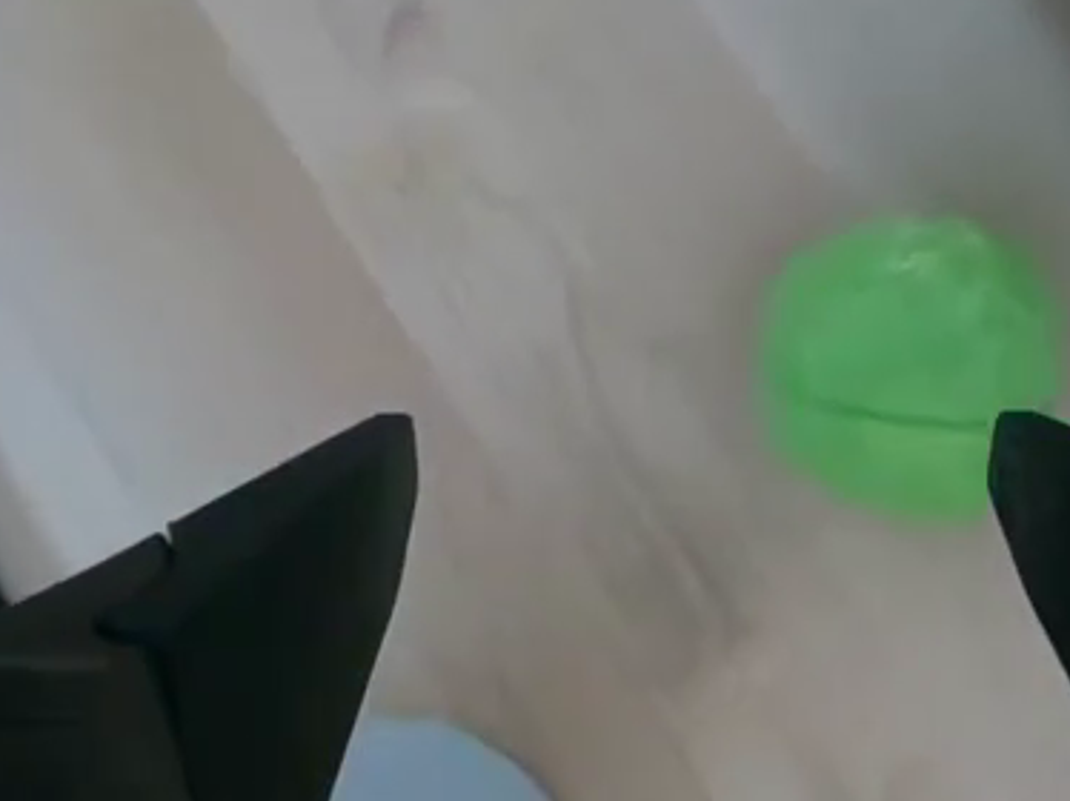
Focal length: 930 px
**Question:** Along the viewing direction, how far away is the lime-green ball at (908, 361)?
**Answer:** Around 5.3 in

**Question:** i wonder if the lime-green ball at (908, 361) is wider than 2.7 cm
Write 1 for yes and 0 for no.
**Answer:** 1

